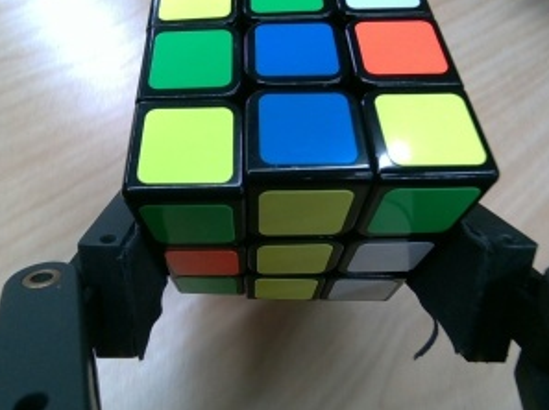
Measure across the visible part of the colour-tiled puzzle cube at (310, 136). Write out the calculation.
Actual span ≈ 5.5 cm
Edges: (132, 136), (483, 136)
Span in the image = 483 − 132 = 351 px
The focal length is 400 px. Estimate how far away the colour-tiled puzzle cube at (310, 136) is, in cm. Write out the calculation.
Depth = focal length × actual span ÷ span in the image = 400 × 5.5 ÷ 351 = 6.3 cm
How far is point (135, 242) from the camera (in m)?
0.071
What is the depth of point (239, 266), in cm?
8.2
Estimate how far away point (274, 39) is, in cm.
7.2
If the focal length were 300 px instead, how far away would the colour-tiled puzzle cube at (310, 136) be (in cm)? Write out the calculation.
Depth = focal length × actual span ÷ span in the image = 300 × 5.5 ÷ 351 = 4.7 cm
